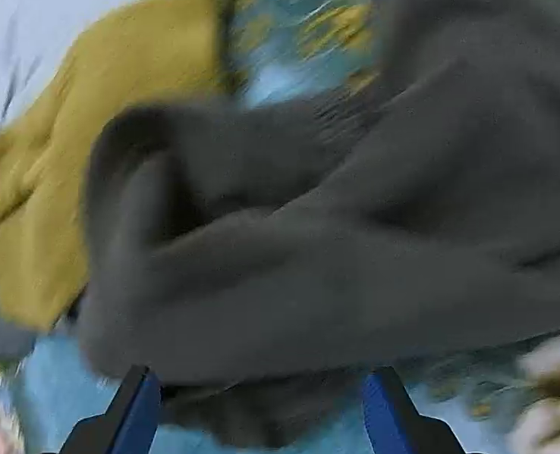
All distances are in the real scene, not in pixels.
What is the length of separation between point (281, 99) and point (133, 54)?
0.15 metres

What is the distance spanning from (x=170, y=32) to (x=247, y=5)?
92 mm

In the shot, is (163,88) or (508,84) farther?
(163,88)

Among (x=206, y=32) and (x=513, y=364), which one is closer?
(x=513, y=364)

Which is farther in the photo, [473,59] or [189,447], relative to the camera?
[189,447]

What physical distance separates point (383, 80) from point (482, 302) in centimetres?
16.1

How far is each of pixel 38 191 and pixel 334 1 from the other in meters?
0.36

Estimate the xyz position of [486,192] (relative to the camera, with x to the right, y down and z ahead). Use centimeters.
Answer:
(11.4, -2.0, 24.0)

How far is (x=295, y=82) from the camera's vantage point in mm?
401

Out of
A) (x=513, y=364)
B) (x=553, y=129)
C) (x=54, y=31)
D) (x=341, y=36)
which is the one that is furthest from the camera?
(x=54, y=31)

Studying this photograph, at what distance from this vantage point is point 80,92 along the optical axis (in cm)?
42.2

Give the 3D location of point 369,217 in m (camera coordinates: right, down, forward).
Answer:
(0.047, -0.005, 0.243)

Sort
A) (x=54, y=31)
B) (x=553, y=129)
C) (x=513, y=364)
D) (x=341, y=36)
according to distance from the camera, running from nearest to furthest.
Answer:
(x=553, y=129) < (x=513, y=364) < (x=341, y=36) < (x=54, y=31)

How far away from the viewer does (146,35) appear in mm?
418

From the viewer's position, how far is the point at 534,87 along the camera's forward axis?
226 millimetres

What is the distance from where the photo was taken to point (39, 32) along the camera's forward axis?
64.8 cm

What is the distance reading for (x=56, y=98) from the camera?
481 mm

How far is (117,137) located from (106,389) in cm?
35.4

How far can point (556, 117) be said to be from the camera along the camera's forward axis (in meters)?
0.22

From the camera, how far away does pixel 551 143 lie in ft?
0.74

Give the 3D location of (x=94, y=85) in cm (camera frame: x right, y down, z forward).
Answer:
(-17.8, -14.0, 41.5)

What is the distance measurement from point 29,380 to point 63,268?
10.88 inches

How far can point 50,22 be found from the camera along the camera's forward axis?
2.087 ft
